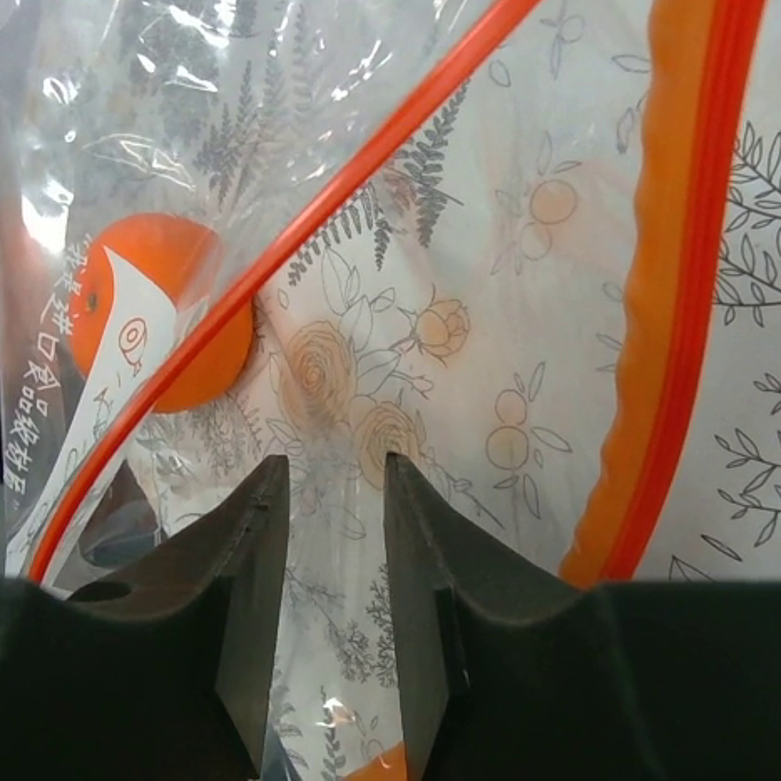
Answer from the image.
Input: Would you say the orange zip strip @ (x=703, y=19) is left or right of the gripper? Return JSON.
Output: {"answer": "right"}
Input: How far in front of the tool tip does the orange fruit @ (x=168, y=246) sit along the approach axis, ignoring sideways offset? I need it in cm. Return JSON.
Output: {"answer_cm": 10.0}
Input: Horizontal alignment with the orange fruit @ (x=168, y=246) requires moving which way, left or right? Return JSON.
Output: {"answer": "left"}
Input: How far away does the orange zip strip @ (x=703, y=19) sit from the point where this was shot? I need it in cm. Return JSON.
Output: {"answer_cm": 13.3}
